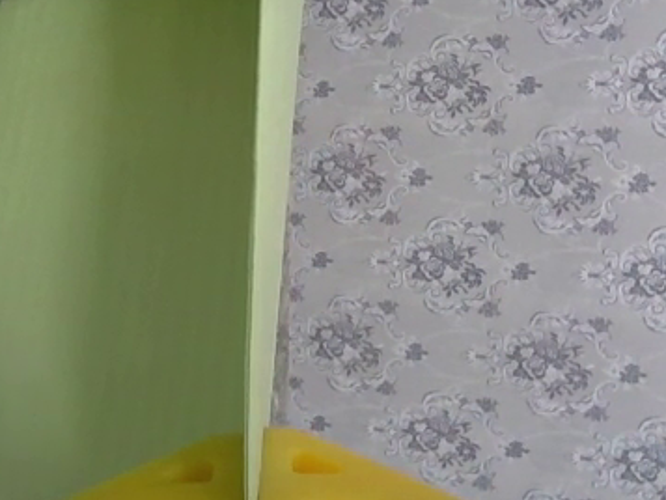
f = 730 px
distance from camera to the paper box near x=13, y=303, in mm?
Approx. 171 millimetres
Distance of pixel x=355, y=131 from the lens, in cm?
Approx. 48.8 centimetres
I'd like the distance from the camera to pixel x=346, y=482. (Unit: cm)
Approx. 7.8 centimetres
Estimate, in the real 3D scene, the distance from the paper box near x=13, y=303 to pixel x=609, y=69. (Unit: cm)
Approx. 39.0 centimetres
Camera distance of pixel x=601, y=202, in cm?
Approx. 46.4 centimetres
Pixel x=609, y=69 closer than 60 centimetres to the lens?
Yes
